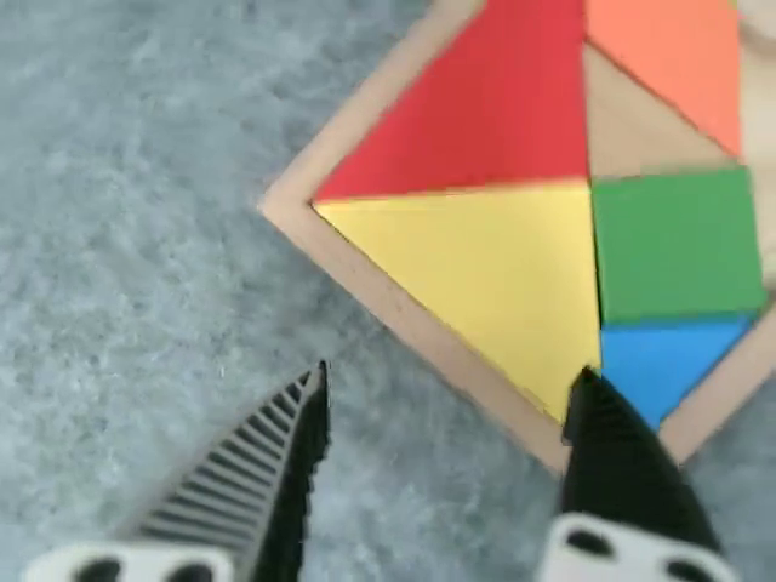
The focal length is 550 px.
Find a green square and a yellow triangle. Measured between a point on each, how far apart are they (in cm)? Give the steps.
Green square: at (674, 235), depth ≈ 11.9 cm
Yellow triangle: at (497, 260), depth ≈ 12.6 cm
Difference across the image ≈ 3.7 cm
Depth difference = 12.6 - 11.9 = 0.7 cm
Total distance = sqrt(difference across the image^2 + depth difference^2) = sqrt(3.7^2 + 0.7^2) = 3.8 cm
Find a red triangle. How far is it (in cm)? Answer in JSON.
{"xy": [491, 114], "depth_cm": 12.5}
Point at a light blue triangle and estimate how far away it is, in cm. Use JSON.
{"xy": [656, 363], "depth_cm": 12.2}
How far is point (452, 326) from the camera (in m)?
0.129
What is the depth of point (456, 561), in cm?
13.8
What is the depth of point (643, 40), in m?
0.119
